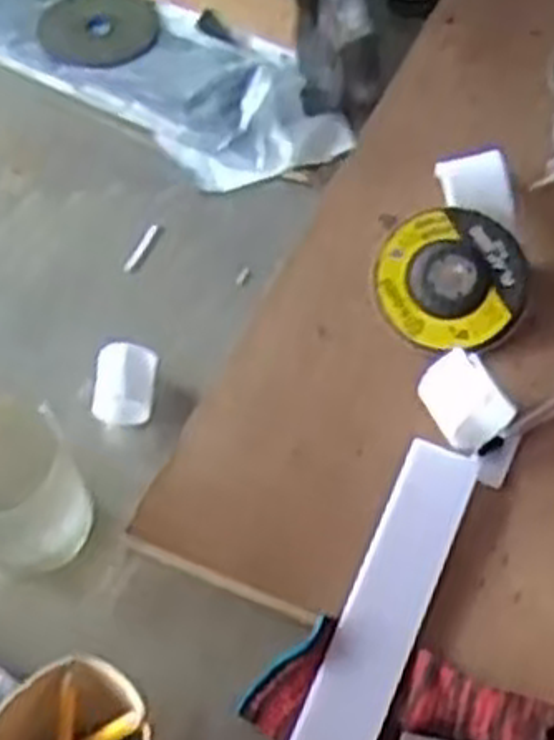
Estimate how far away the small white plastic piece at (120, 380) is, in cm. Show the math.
Edge pixels: (124, 341), (124, 430)
Actual size: about 5.3 cm
Size in pixels = 430 - 341 = 89 px
Focal length: about 1150 px
Depth = focal length * actual size / size in pixels = 1150 * 5.3 / 89 = 68.5 cm
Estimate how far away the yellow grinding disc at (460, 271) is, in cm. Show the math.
Edge pixels: (372, 280), (528, 280)
Actual size: about 9.3 cm
Size in pixels = 528 - 372 = 156 px
Depth = focal length * actual size / size in pixels = 1150 * 9.3 / 156 = 68.6 cm
